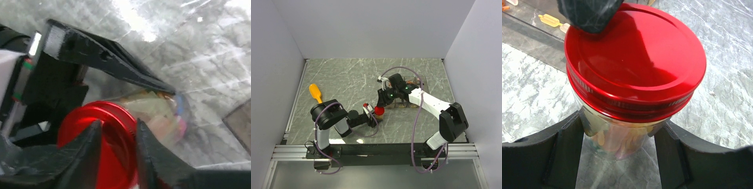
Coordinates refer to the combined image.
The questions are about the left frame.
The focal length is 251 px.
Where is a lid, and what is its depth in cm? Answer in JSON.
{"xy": [109, 160], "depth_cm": 15.7}
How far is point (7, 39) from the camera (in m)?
0.21
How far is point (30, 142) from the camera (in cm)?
19.1
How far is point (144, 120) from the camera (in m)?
0.18
